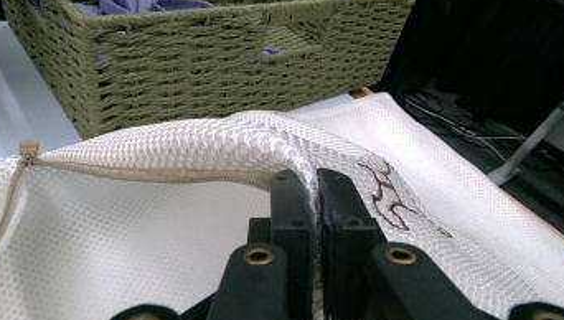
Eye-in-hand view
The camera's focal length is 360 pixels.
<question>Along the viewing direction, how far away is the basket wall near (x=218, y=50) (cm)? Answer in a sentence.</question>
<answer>The camera sees the basket wall near (x=218, y=50) at a depth of 28.4 centimetres.</answer>
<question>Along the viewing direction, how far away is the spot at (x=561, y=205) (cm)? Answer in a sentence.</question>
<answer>The camera sees the spot at (x=561, y=205) at a depth of 158.4 centimetres.</answer>
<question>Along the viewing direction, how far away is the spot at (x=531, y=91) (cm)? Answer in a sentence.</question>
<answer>The camera sees the spot at (x=531, y=91) at a depth of 171.2 centimetres.</answer>
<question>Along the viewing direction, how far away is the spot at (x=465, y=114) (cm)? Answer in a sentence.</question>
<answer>The camera sees the spot at (x=465, y=114) at a depth of 199.1 centimetres.</answer>
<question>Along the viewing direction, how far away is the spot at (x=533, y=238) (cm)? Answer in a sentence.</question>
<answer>The camera sees the spot at (x=533, y=238) at a depth of 33.8 centimetres.</answer>
